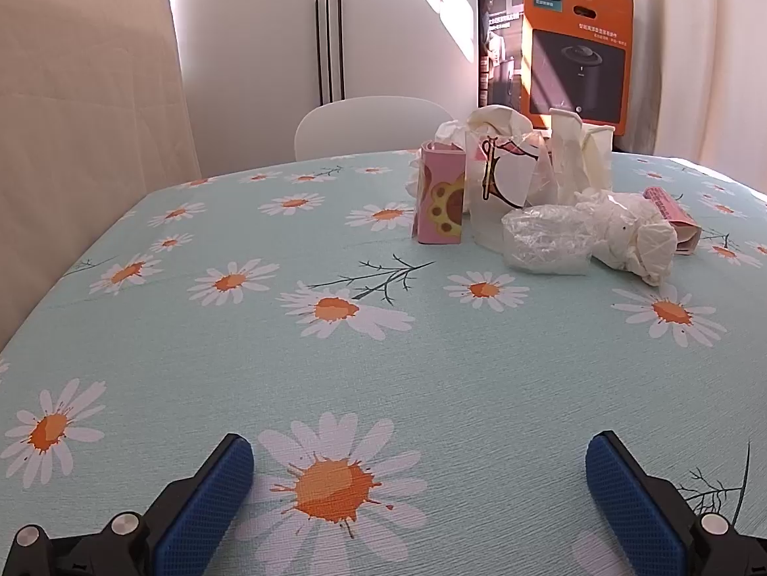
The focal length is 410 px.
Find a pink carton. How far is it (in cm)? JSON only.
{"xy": [442, 166], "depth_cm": 22.2}
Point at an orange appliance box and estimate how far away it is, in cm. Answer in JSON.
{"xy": [558, 32], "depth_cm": 90.0}
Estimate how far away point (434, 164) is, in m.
0.22
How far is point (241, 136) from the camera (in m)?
1.07
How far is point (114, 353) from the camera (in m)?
0.16
